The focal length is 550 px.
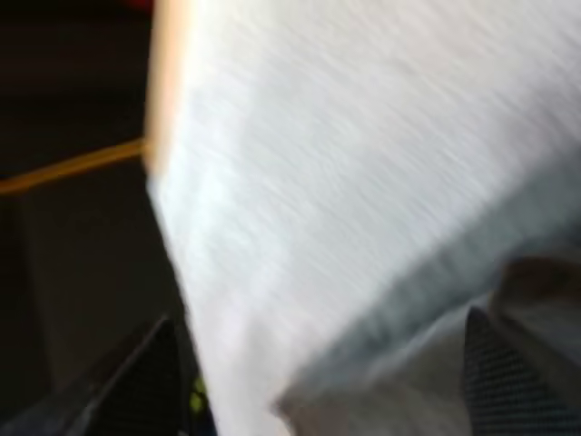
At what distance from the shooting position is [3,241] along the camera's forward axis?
1136 millimetres

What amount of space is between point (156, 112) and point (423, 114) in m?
0.497

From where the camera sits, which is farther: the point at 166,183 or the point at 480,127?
the point at 166,183

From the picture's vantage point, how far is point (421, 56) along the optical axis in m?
0.220

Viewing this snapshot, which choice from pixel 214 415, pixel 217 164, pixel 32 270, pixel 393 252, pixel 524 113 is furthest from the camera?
pixel 32 270

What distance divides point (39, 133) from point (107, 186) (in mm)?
172

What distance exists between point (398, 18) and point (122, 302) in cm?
109.4

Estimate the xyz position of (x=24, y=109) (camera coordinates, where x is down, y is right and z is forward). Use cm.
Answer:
(-24.2, -56.2, 115.2)

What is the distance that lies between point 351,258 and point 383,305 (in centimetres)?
3.4

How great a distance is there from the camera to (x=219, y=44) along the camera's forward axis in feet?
1.391

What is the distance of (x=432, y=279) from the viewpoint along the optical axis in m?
0.238

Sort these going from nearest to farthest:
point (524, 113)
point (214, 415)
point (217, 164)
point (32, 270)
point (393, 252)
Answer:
point (524, 113), point (393, 252), point (217, 164), point (214, 415), point (32, 270)

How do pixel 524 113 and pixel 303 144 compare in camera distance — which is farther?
pixel 303 144

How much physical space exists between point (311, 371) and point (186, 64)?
1.001 feet

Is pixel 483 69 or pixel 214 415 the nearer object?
pixel 483 69

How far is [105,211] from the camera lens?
120.8cm

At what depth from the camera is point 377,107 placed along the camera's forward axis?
0.831 ft

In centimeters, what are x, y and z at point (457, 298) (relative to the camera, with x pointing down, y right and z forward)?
(2.9, 6.5, 22.5)

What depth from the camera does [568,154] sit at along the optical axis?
0.168 m

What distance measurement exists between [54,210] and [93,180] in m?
0.102

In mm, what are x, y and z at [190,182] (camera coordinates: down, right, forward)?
(-46, -111, 574)

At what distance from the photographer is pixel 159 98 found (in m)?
0.634

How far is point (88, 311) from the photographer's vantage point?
3.874 feet
